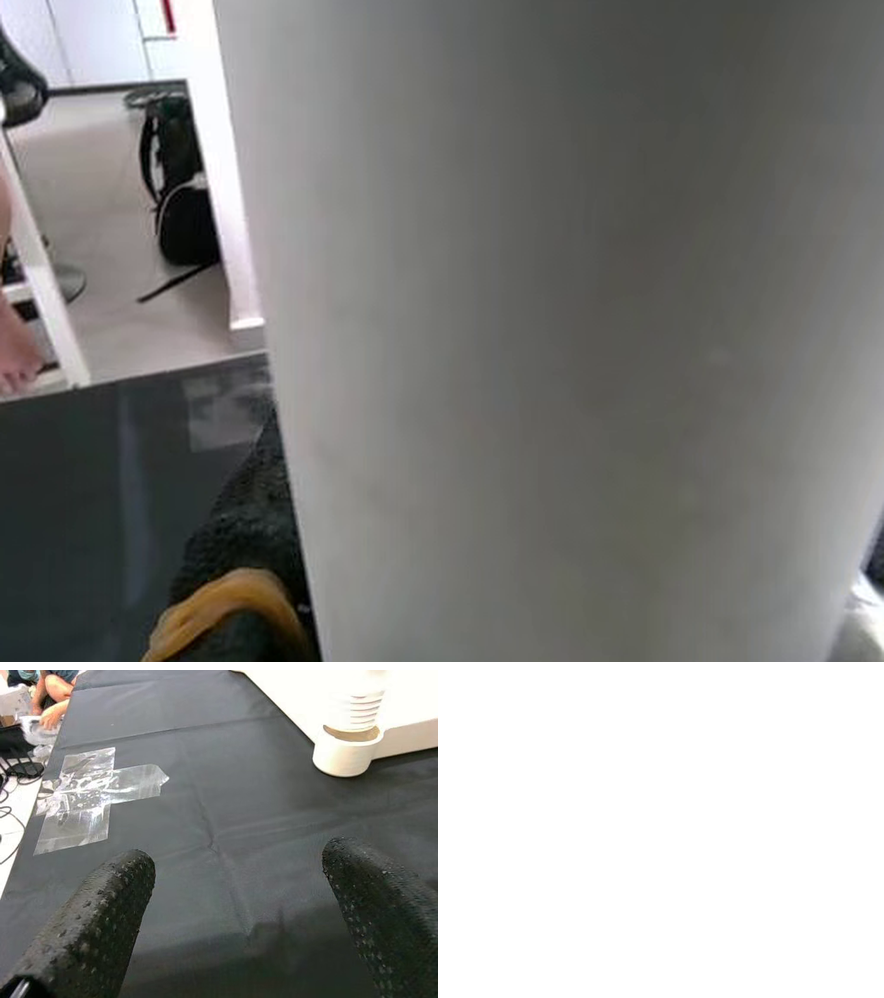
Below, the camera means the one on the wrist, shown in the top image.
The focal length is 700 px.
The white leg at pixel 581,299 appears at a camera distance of 5.0 cm.
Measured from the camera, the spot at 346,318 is 5.5 cm away.
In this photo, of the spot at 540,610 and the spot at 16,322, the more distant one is the spot at 16,322.
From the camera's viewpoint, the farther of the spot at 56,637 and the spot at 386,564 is the spot at 56,637.
